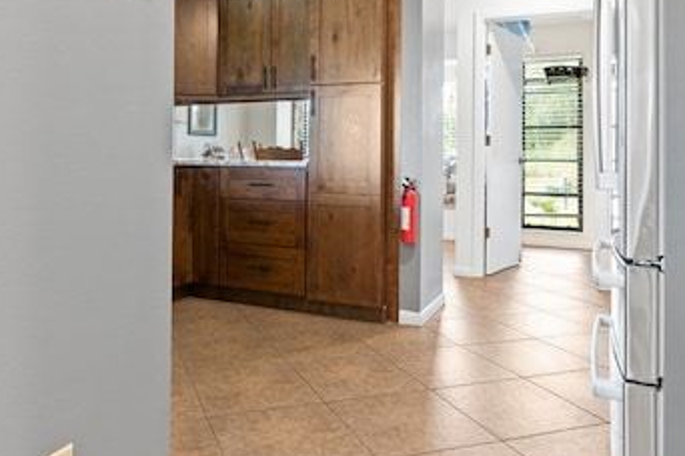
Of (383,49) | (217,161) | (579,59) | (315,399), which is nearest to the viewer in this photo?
(315,399)

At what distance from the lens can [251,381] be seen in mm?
2697

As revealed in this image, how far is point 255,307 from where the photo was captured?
13.2 ft

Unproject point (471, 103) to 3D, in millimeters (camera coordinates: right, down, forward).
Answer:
(1089, -1084, 5254)

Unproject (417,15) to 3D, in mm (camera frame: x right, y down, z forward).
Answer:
(443, -1283, 3607)

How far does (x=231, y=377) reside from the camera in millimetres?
2736

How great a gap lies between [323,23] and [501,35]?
246cm

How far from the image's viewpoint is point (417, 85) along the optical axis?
3671 mm

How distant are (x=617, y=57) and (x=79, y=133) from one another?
131 cm

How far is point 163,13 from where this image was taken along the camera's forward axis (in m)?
1.32

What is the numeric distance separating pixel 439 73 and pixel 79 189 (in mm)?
3288

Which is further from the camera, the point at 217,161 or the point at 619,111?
the point at 217,161

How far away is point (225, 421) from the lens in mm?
2279

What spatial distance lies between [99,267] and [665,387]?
4.32 ft

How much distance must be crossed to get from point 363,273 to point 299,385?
1157 millimetres

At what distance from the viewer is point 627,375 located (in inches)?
62.3

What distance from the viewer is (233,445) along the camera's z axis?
6.89 ft

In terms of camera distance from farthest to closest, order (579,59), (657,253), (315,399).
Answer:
(579,59)
(315,399)
(657,253)

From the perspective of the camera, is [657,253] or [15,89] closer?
[15,89]

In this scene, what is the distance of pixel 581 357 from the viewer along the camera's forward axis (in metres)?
3.20

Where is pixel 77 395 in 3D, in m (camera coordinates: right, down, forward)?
(-0.51, 0.32, 1.17)

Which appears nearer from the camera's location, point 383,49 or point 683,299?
point 683,299

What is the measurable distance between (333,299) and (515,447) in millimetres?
1747
